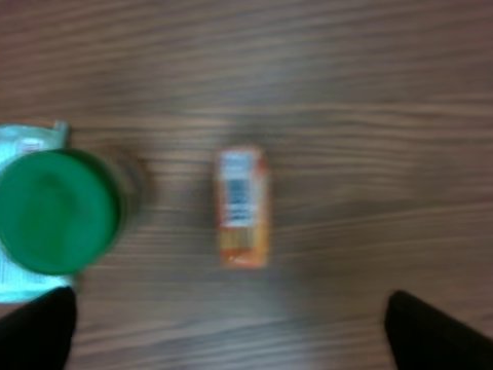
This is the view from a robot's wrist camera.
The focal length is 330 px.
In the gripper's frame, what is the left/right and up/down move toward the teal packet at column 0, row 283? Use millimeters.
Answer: left: 167 millimeters, down: 91 millimeters
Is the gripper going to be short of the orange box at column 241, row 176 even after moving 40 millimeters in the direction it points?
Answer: yes
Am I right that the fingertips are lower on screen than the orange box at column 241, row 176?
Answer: yes
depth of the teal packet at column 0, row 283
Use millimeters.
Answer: 235 millimeters
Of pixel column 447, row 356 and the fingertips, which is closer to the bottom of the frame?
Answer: pixel column 447, row 356
